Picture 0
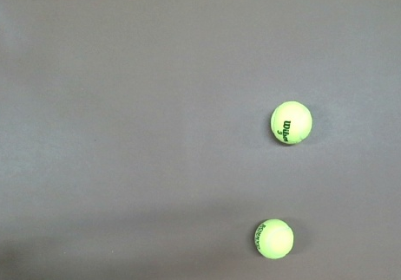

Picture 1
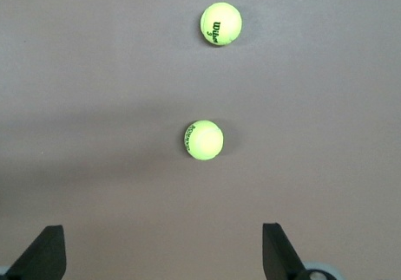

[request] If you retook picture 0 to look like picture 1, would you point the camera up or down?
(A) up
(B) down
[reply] (B) down
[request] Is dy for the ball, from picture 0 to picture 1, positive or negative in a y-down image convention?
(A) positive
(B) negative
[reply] (B) negative
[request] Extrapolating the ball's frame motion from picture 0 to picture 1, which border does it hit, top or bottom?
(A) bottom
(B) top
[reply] (B) top
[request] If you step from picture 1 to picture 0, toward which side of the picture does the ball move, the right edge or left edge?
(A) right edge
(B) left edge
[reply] (A) right edge
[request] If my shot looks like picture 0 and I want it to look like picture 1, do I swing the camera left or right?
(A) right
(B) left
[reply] (A) right
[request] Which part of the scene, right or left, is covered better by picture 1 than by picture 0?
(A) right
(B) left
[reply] (A) right
